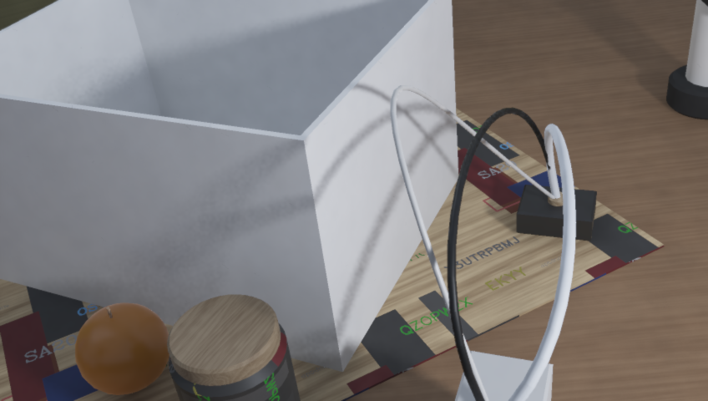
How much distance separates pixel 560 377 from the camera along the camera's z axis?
1.985 ft

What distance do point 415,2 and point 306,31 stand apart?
132mm

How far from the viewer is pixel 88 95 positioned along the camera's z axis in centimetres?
86.4

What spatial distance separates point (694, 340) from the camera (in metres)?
0.621

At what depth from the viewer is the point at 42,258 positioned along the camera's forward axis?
0.730m

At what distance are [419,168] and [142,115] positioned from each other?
27.2 cm

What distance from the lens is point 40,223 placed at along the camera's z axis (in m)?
0.698

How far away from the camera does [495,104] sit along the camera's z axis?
3.227ft

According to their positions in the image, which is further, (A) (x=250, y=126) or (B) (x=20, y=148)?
(A) (x=250, y=126)

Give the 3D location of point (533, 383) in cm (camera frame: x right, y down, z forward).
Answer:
(10.4, 10.6, 44.6)

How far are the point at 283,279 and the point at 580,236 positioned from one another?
30.4 cm

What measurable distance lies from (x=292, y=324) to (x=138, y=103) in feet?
1.448

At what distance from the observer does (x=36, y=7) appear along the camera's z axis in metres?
2.705

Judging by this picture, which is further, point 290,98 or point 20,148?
point 290,98

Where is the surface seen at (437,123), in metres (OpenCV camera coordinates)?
(0.081, -0.075, 0.752)

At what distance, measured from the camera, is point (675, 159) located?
0.836 metres

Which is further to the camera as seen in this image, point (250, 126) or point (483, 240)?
point (250, 126)
